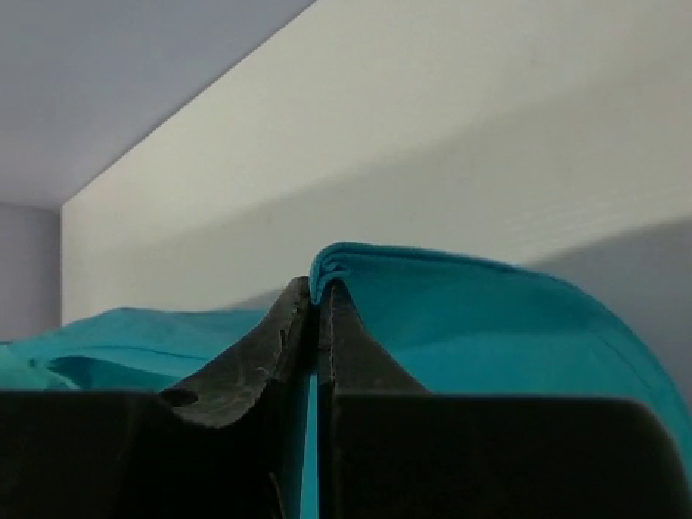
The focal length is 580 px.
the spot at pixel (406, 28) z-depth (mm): 340
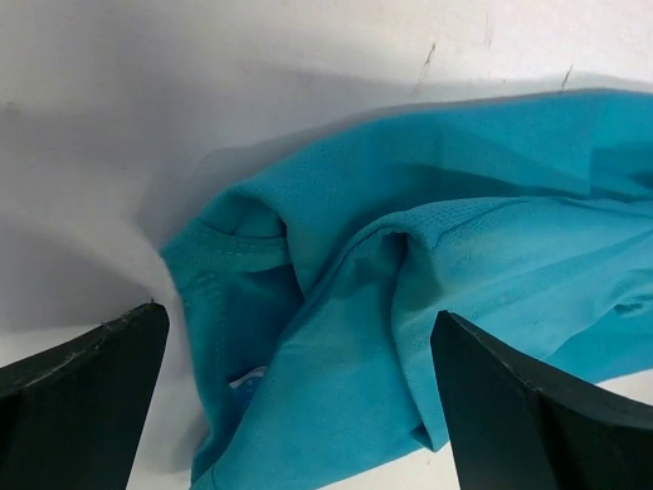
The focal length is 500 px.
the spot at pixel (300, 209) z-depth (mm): 130
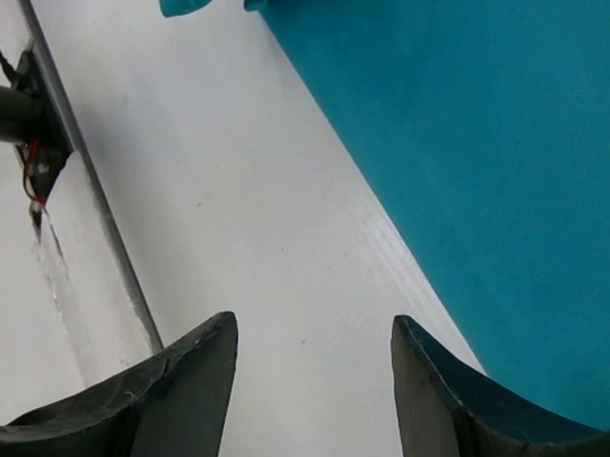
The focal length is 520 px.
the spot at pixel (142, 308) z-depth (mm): 452
